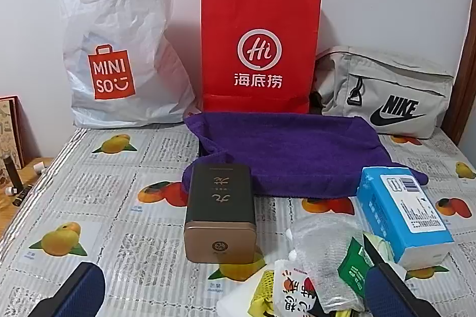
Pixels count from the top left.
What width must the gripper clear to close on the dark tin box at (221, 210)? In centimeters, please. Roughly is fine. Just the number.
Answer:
8
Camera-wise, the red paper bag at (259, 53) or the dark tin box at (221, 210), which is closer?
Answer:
dark tin box
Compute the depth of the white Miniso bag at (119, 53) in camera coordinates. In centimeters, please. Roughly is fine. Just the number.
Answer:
49
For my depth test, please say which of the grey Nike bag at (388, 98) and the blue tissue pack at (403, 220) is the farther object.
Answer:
grey Nike bag
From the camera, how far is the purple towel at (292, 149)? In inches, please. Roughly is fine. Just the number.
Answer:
22
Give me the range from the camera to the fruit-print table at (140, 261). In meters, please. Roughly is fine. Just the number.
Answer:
0.36
